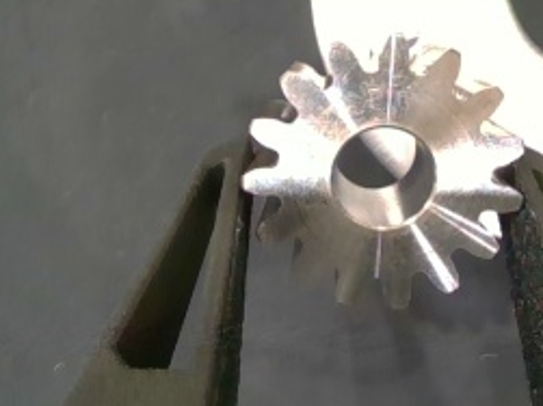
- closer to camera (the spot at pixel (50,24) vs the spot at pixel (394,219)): The spot at pixel (394,219)
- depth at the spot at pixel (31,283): 19.3 cm
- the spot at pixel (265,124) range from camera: 10.2 cm
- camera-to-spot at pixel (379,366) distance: 19.3 cm
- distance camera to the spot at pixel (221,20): 17.9 cm
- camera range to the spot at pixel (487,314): 18.9 cm
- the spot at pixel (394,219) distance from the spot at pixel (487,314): 9.7 cm
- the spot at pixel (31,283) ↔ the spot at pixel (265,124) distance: 11.6 cm
